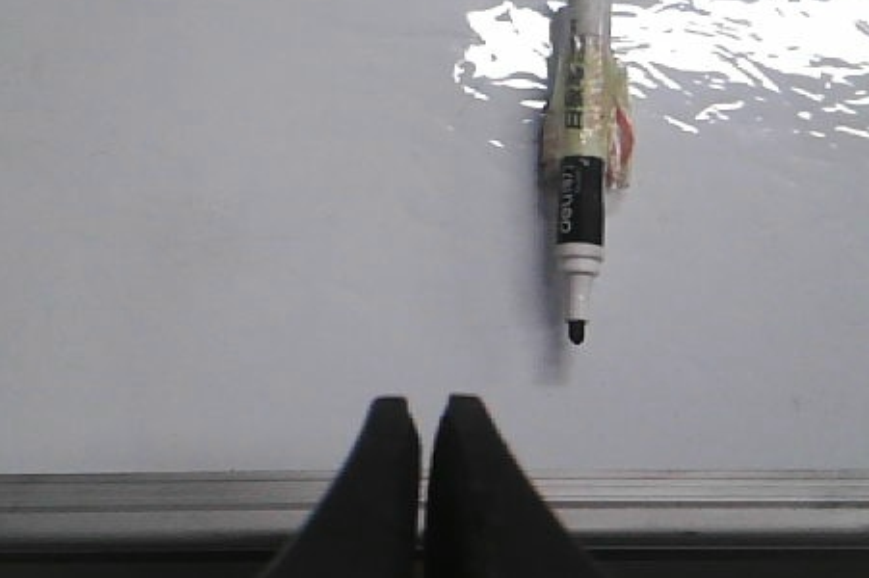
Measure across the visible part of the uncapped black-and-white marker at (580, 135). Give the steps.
True span ≈ 1.5 cm
Opposite edges: (560, 135), (608, 137)
Apparent span = √((608 - 560)² + (137 - 135)²) = 48 px
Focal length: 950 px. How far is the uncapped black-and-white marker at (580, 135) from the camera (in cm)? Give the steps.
Distance = focal length × true span / apparent span = 950 × 1.5 / 48 = 29.7 cm
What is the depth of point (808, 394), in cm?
29.9
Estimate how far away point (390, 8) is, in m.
0.34
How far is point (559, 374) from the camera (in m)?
0.30
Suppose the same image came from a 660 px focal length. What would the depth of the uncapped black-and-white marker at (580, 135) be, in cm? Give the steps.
Distance = focal length × true span / apparent span = 660 × 1.5 / 48 = 20.6 cm
